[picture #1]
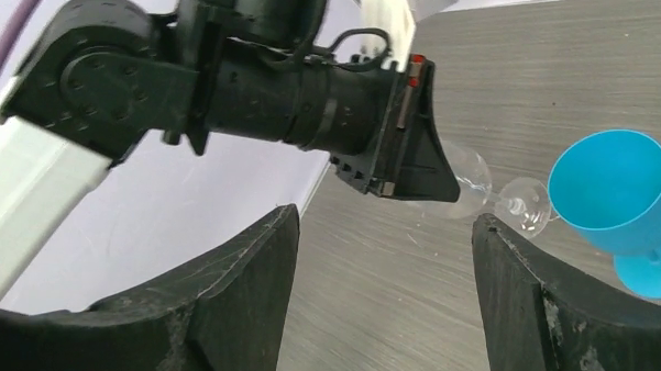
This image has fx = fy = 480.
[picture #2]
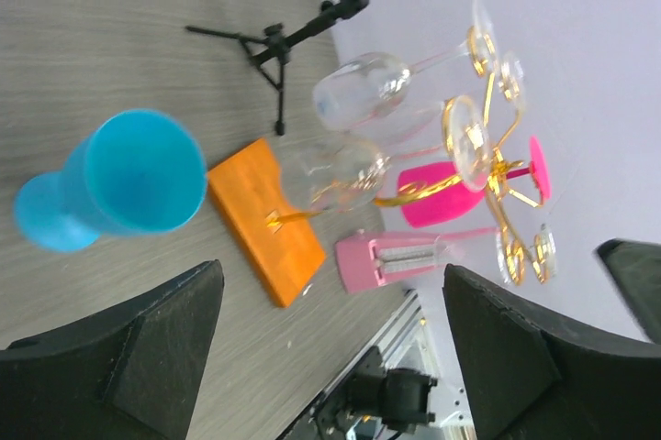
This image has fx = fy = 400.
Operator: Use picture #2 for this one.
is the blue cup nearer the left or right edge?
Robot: left
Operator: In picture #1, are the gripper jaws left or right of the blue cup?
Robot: left
